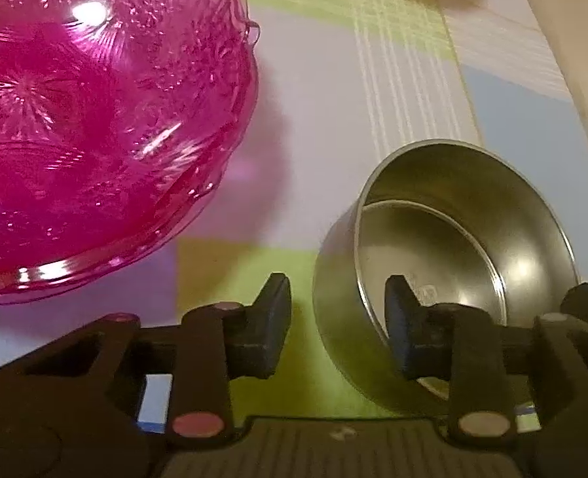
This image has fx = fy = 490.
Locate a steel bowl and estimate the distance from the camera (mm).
(x=459, y=237), 212 mm

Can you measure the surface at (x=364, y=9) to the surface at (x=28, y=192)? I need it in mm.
The distance is about 230 mm.

